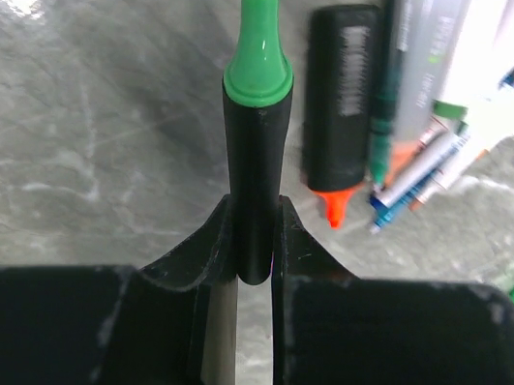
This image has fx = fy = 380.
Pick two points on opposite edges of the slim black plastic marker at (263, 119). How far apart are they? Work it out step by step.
Actual span ≈ 1.4 cm
Edges: (225, 119), (287, 119)
Span in pixels = 287 − 225 = 62 px
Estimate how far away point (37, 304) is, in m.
0.032
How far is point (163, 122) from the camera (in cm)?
13.7
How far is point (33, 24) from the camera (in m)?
0.108
